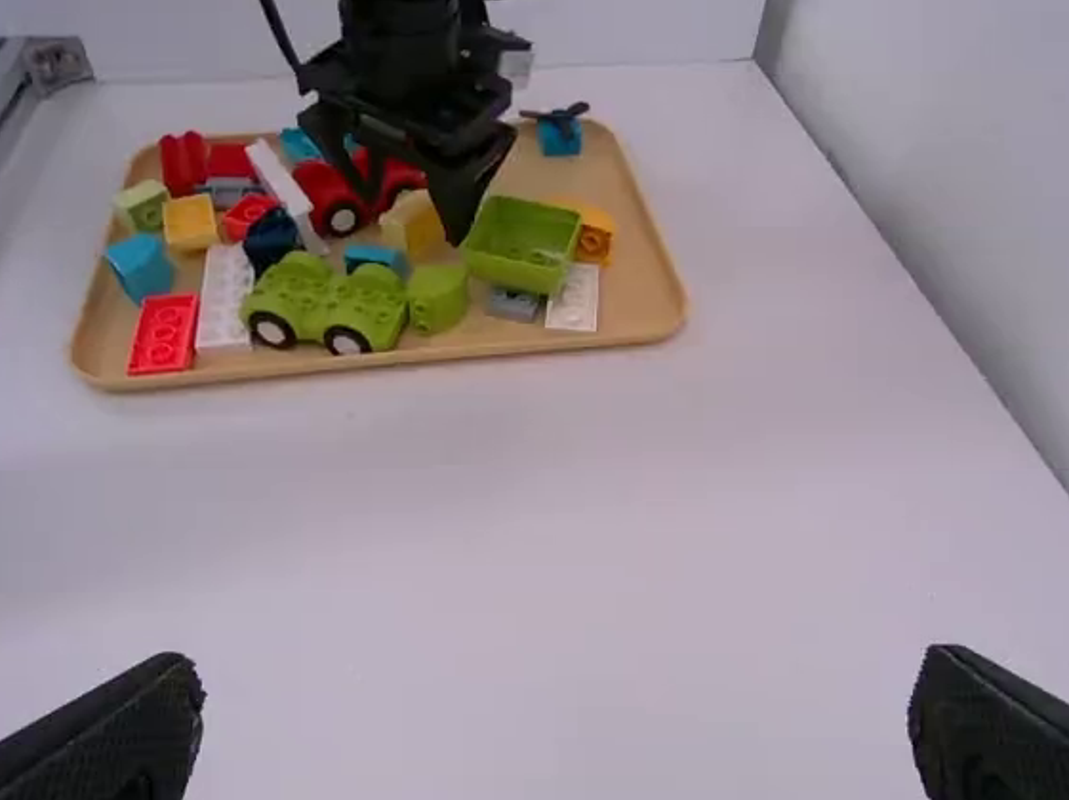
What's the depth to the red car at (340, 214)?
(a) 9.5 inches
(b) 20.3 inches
(b) 20.3 inches
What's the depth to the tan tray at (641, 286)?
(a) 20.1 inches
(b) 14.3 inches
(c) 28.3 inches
(a) 20.1 inches
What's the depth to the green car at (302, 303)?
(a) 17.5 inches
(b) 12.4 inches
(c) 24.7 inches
(a) 17.5 inches
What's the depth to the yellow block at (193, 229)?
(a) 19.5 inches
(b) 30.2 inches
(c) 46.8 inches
(a) 19.5 inches
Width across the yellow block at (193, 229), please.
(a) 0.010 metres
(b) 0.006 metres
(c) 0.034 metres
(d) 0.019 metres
(c) 0.034 metres
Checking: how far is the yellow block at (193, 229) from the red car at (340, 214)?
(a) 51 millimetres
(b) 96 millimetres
(b) 96 millimetres
